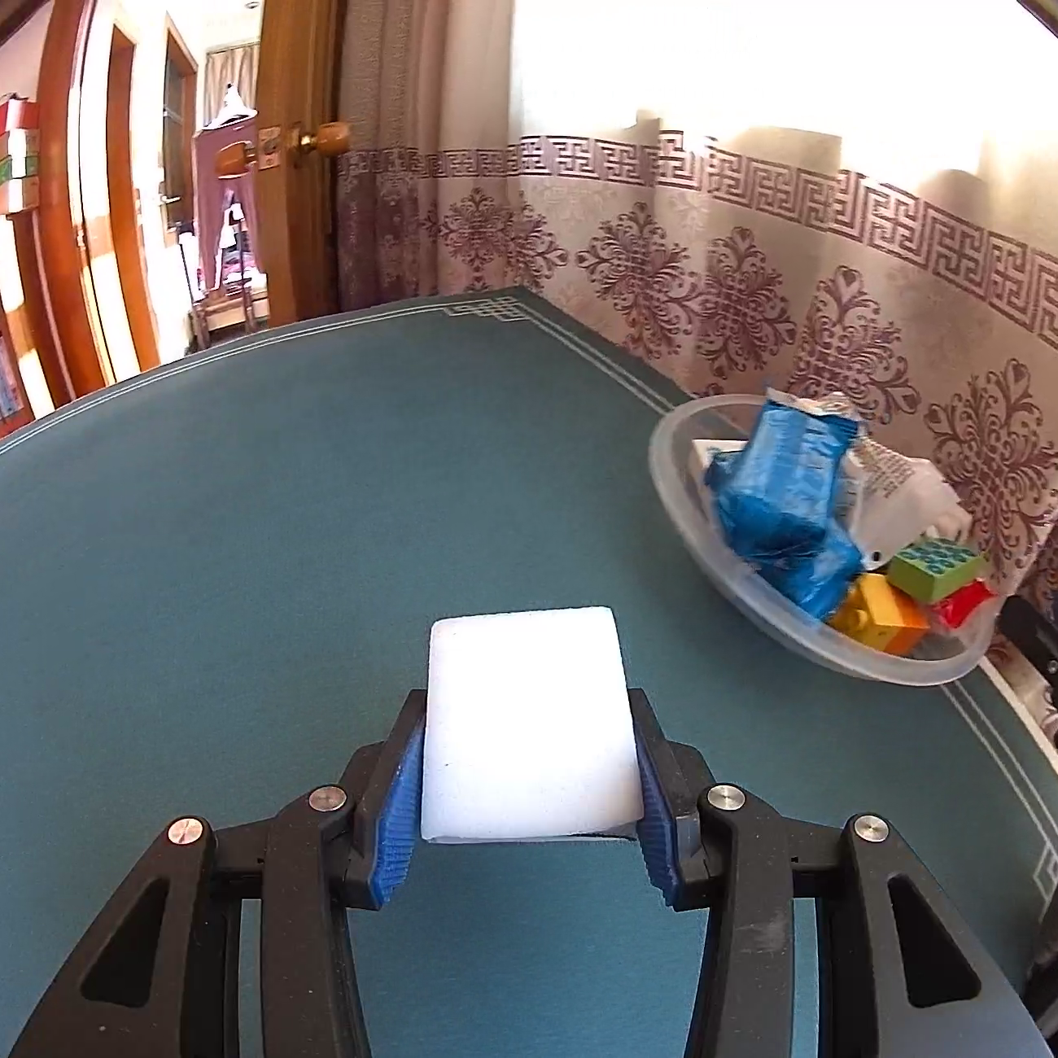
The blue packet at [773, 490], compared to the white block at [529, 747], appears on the right side in the image.
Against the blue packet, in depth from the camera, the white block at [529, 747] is closer.
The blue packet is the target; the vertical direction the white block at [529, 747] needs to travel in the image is up.
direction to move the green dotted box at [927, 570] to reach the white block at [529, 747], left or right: left
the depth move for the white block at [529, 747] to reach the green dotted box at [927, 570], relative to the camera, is farther
